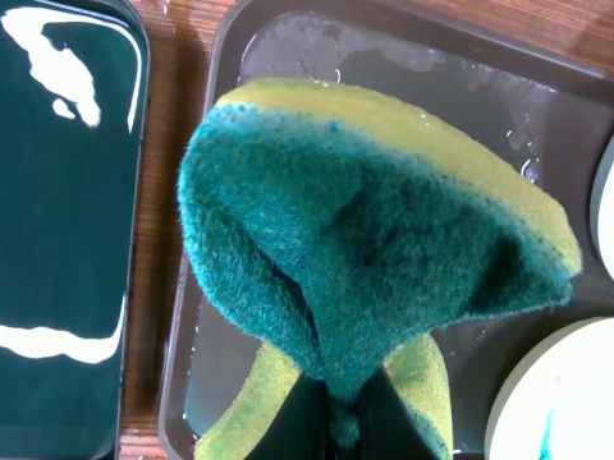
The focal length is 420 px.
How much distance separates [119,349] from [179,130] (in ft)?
0.427

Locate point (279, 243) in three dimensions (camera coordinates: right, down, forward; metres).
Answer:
(-0.005, 0.002, 0.073)

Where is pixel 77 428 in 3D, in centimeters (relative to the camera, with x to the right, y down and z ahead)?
(-13.7, 11.9, 25.9)

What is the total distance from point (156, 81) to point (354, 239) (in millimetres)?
179

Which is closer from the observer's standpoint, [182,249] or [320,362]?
[320,362]

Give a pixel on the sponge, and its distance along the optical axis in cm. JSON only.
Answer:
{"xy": [358, 243], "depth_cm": 7.0}

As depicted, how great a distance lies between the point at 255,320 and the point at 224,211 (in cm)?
2.2

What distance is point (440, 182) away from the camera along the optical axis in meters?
0.063

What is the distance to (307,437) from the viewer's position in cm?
6.3

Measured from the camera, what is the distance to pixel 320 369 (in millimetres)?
78

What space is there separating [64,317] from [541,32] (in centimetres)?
31.2

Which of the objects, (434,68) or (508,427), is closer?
(434,68)

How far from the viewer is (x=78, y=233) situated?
0.226 m

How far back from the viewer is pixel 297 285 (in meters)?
0.078

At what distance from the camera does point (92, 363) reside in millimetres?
249

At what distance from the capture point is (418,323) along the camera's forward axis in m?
0.074

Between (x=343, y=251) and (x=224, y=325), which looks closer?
(x=343, y=251)

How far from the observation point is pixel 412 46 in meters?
0.217
